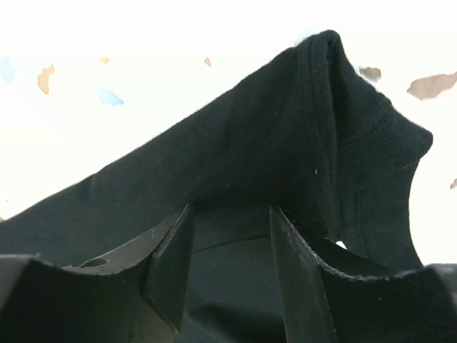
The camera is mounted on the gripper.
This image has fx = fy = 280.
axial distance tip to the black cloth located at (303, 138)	0.3in
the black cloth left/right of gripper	right
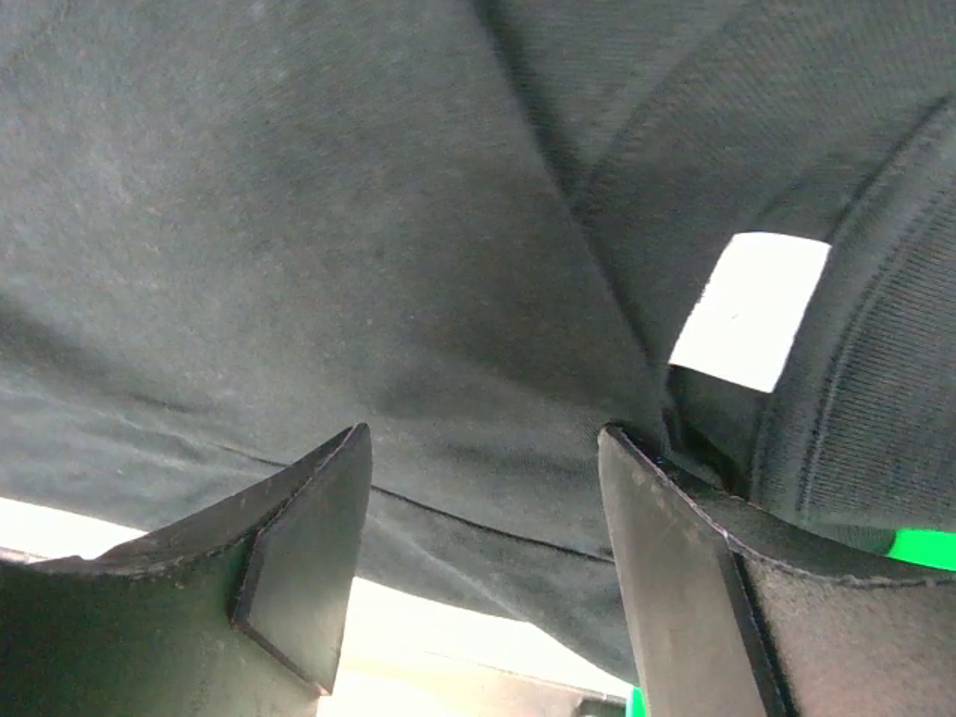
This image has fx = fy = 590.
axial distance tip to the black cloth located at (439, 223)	0.5in
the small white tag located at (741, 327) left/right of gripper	right
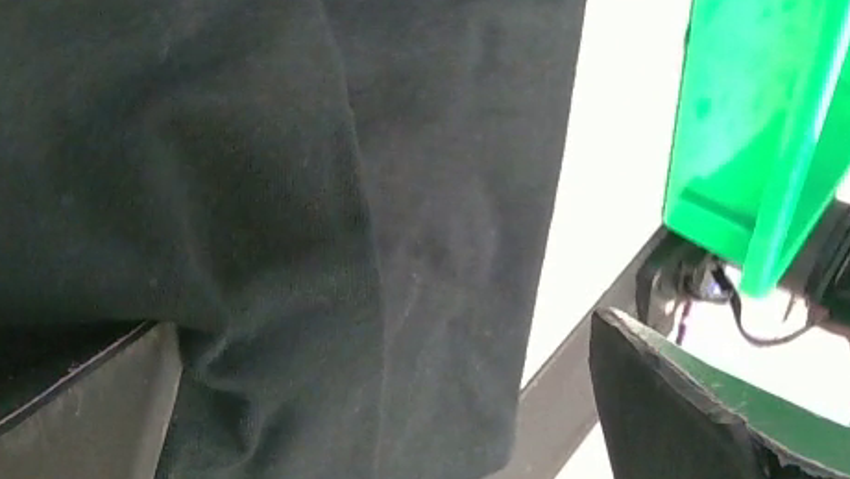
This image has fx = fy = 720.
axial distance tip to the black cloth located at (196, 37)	0.9in
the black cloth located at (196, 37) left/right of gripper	left
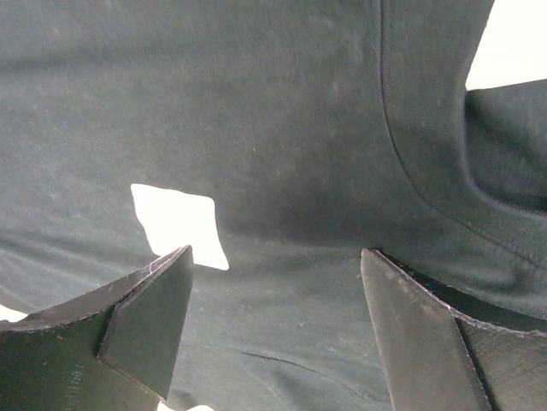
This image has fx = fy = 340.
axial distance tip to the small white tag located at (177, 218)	1.1in
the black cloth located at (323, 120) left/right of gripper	right
